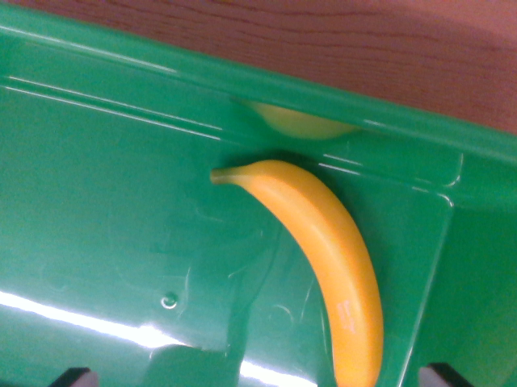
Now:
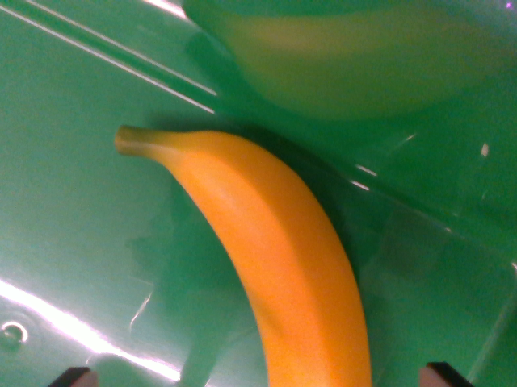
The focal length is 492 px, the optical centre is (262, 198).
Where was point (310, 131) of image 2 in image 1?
[314, 147]
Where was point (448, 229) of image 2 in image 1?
[405, 185]
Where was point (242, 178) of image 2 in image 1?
[285, 184]
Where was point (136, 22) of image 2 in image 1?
[204, 107]
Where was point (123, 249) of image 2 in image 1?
[222, 236]
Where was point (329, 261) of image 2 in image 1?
[340, 218]
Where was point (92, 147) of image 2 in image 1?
[193, 182]
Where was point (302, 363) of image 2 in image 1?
[337, 273]
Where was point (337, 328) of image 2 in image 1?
[351, 251]
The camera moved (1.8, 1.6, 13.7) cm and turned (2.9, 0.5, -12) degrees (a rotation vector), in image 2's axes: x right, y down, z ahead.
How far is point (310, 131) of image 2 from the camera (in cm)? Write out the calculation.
In image 1: (314, 147)
Lens distortion: small
With the camera's turn undone = (314, 147) rotated by (-2.9, -0.5, 12) degrees = (316, 183)
Disparity in y = 183 - 131 = 52 px
Pixels from centre = 183 - 198 = -15 px
Depth = (focal length · move down - pixels from centre · move ahead) / disparity = (492 · 1.6 - (-15) · 13.7) / 52 = (787.2 - (-205.5)) / 52 = 992.7 / 52 = 19.1 cm
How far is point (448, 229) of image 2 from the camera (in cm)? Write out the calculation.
In image 1: (405, 185)
Lens distortion: small
With the camera's turn undone = (405, 185) rotated by (-2.9, -0.5, 12) degrees = (398, 239)
Disparity in x = 398 - 448 = -50 px
Pixels from centre = 398 - 262 = 136 px
Depth = (focal length · move right - pixels from centre · move ahead) / disparity = (492 · 1.8 - 136 · 13.7) / (-50) = (885.6 - 1863.2) / (-50) = -977.6 / (-50) = 19.6 cm
